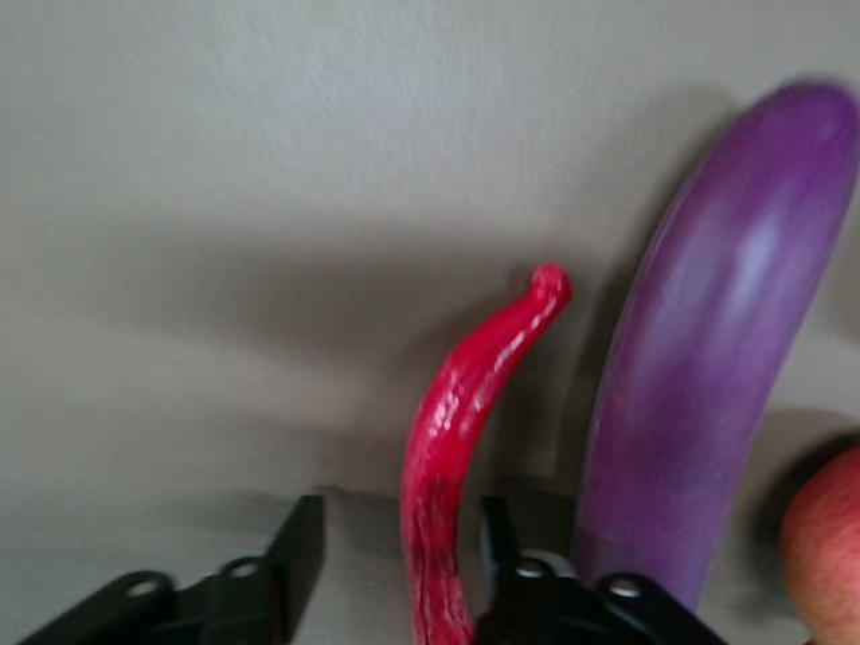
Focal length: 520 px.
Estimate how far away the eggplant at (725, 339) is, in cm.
12.5
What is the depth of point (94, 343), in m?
0.14
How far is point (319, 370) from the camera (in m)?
0.15
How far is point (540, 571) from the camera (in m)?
0.12
